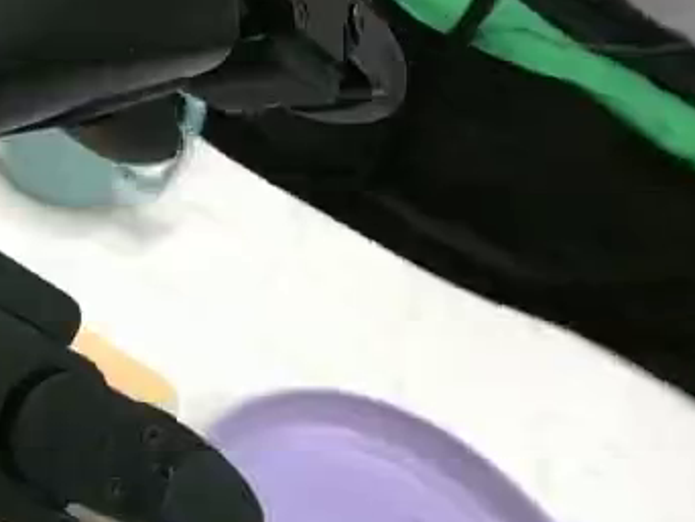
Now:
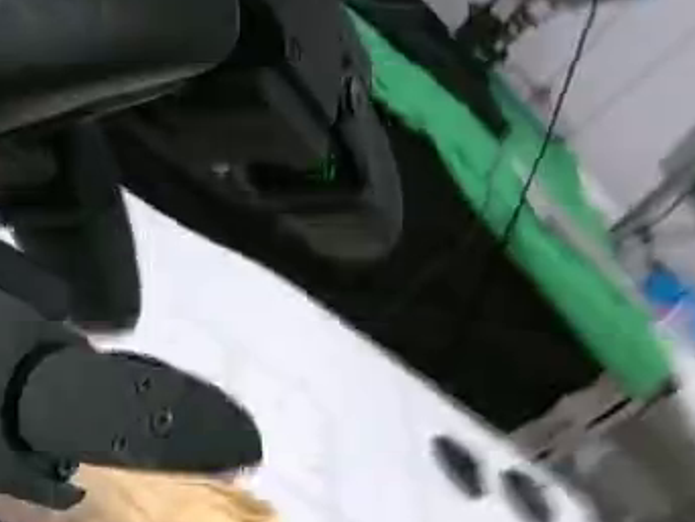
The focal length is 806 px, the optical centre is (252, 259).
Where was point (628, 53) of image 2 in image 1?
out of view
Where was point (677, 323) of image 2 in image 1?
out of view
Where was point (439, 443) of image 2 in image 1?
out of view
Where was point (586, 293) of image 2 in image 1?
out of view
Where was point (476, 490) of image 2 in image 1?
out of view
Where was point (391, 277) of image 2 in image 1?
out of view
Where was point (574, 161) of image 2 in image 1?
out of view
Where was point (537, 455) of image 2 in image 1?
out of view
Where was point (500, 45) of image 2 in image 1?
out of view
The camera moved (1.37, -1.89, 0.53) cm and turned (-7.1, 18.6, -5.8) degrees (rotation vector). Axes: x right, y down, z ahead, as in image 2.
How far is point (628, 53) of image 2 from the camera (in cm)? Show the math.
In image 1: out of view, so can't triangulate
Depth by eye: about 174.1 cm
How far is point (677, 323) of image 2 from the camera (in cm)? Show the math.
In image 1: out of view, so can't triangulate
Depth by eye: about 117.2 cm
